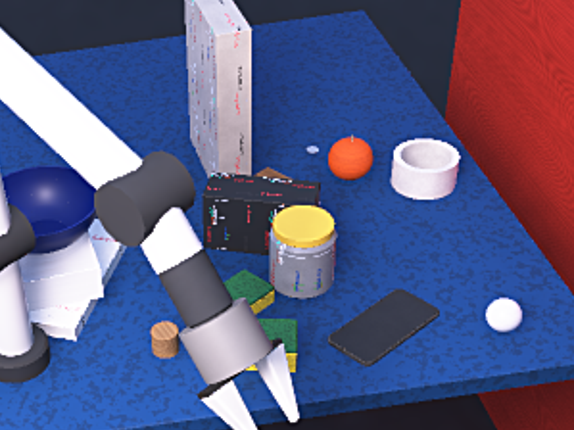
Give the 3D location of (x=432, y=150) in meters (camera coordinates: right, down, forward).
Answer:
(0.219, -0.097, 1.679)

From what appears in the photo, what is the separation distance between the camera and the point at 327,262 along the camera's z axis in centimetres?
141.0

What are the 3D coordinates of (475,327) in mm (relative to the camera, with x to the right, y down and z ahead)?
(239, 147, 1398)

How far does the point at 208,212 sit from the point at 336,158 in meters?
0.254

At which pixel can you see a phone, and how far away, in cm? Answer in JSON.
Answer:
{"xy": [382, 327], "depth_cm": 138.1}

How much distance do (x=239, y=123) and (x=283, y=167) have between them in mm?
171

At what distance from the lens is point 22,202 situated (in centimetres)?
145.0

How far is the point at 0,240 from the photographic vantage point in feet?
3.848

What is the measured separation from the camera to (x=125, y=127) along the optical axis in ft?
5.921

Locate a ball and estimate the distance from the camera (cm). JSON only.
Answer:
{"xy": [503, 315], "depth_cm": 136.5}

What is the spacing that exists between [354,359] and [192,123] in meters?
0.567

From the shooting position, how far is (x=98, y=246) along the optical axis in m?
1.491

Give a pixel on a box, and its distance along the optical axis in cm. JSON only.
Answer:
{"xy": [217, 77], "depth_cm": 150.0}

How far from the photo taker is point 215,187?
1.488 metres

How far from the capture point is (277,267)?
1.418 metres

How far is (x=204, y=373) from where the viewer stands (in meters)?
1.001
